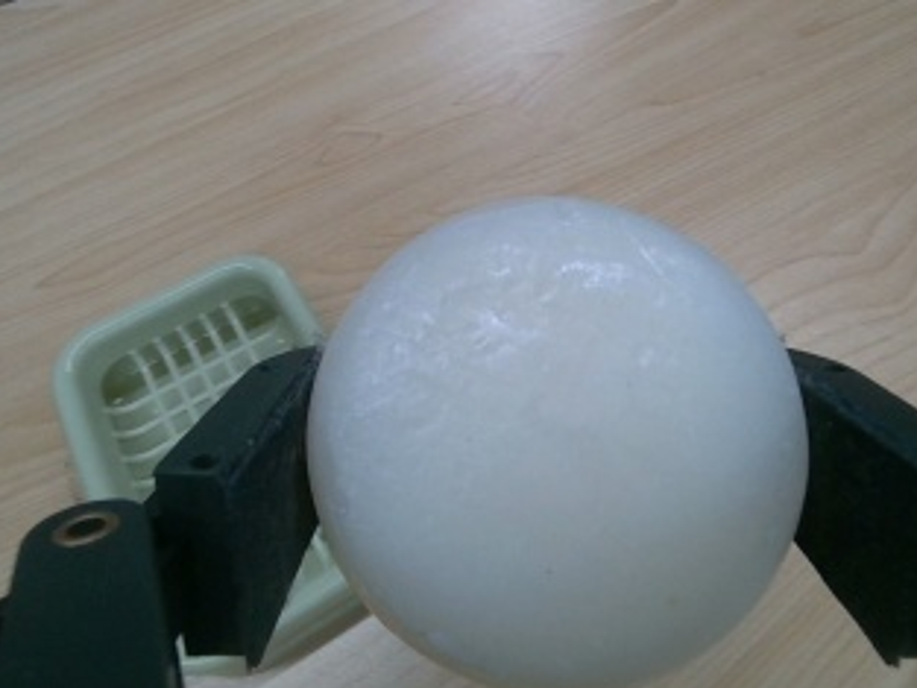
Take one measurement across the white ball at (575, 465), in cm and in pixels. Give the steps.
Physical size ≈ 5.9 cm
Endpoints: (381, 271), (733, 623)
Size in pixels = sqrt((733 - 381)^2 + (623 - 271)^2) = 498 px
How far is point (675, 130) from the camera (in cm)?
28.2
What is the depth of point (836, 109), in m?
0.286
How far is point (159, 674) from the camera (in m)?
0.047
